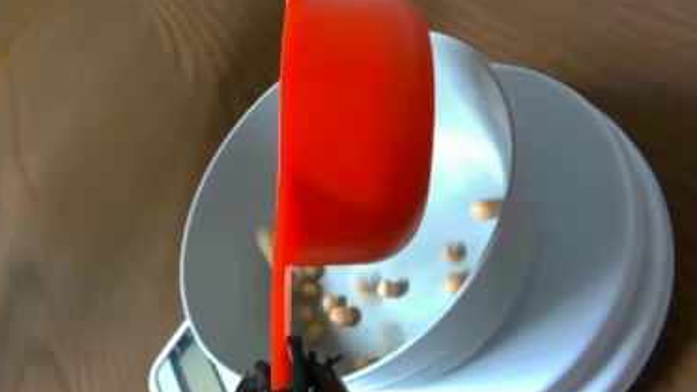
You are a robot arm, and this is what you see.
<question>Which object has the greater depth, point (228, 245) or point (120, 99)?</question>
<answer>Probably point (120, 99).</answer>
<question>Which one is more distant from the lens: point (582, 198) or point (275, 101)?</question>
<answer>Point (275, 101).</answer>
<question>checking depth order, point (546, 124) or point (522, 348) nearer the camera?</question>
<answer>Pretty sure it's point (522, 348).</answer>
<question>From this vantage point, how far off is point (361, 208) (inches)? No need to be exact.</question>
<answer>It's about 4 inches away.</answer>
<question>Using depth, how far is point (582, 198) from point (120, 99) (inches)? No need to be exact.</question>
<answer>That's roughly 17 inches.</answer>
